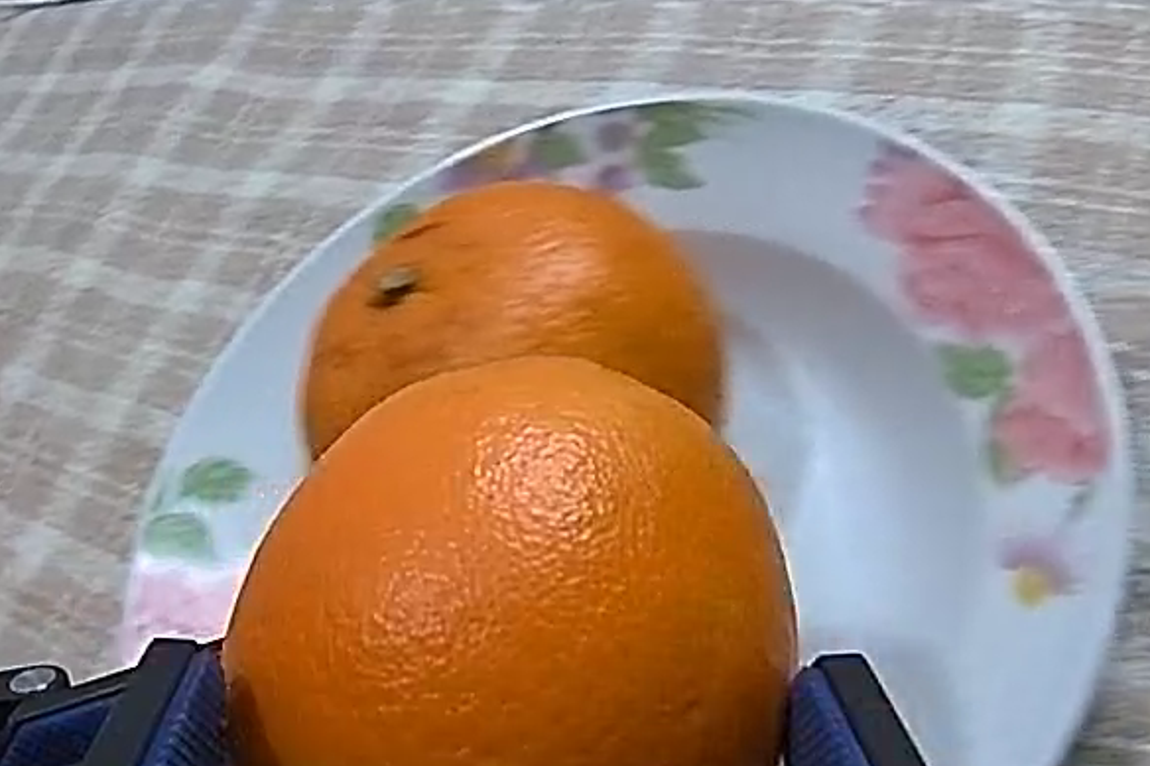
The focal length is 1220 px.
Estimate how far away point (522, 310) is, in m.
0.182
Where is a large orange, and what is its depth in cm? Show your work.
Location: (522, 264)
Edge pixels: (316, 327), (708, 292)
Span in the image = sqrt((708 - 316)**2 + (327 - 292)**2) = 394 px
True span ~ 6.5 cm
Depth = focal length * true span / span in the image = 1220 * 6.5 / 394 = 20.1 cm
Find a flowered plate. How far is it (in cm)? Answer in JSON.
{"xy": [928, 424], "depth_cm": 19.3}
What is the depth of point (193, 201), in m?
0.341
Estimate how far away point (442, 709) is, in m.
0.107
